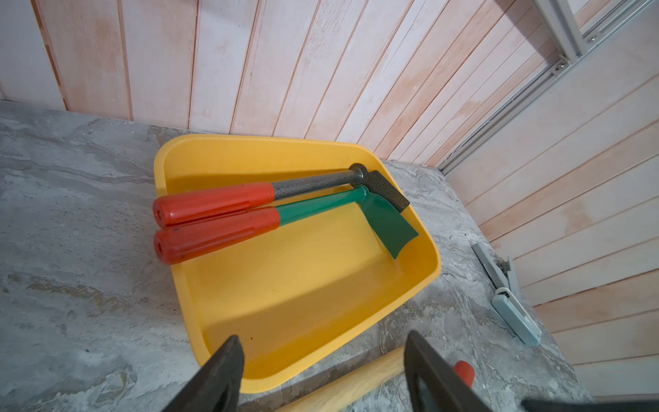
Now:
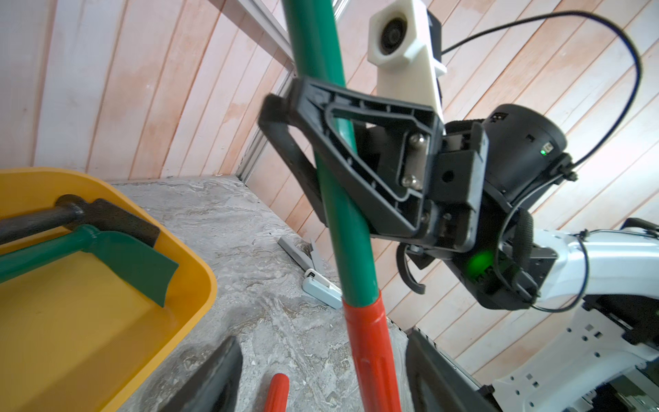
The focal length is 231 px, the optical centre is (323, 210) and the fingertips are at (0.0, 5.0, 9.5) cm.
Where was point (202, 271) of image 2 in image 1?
[431, 246]
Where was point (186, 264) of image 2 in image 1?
[420, 236]
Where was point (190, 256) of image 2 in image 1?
[424, 231]
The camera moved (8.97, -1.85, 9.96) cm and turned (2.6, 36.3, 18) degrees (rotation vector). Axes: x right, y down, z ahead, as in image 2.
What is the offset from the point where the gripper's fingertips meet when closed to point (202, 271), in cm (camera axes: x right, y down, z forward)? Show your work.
Same point in image 1: (431, 246)
Lens distortion: small
Without the rotation = (431, 246) rotated by (-2.6, -36.3, -18) degrees = (286, 243)
Disparity in x = 286 - 202 = 84 px
Pixels from centre = 286 - 323 = -37 px
Depth = (focal length · move right - pixels from centre · move ahead) / disparity = (231 · 8.97 - (-37) · 9.96) / 84 = (2072.07 - (-368.52)) / 84 = 2440.59 / 84 = 29.1 cm
Right of the camera ≈ -15.3 cm
Down from the camera ≈ 7.1 cm
From the fingertips = (right, down, depth) - fingertips = (-15.3, 7.1, 29.1) - (0.0, 5.0, 9.5) = (-15.3, 2.1, 19.6) cm
Is that point where the fingertips would close? no
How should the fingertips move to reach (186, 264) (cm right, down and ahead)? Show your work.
Same point in image 1: (420, 236)
Lens distortion: small
Without the rotation = (420, 236) rotated by (-2.6, -36.3, -18) degrees = (275, 238)
Disparity in x = 275 - 186 = 89 px
Pixels from centre = 275 - 323 = -48 px
Depth = (focal length · move right - pixels from centre · move ahead) / disparity = (231 · 8.97 - (-48) · 9.96) / 89 = (2072.07 - (-478.08)) / 89 = 2550.15 / 89 = 28.7 cm
Right of the camera ≈ -17.1 cm
Down from the camera ≈ 6.2 cm
From the fingertips = (right, down, depth) - fingertips = (-17.1, 6.2, 28.7) - (0.0, 5.0, 9.5) = (-17.1, 1.2, 19.2) cm
Is that point where the fingertips would close? no
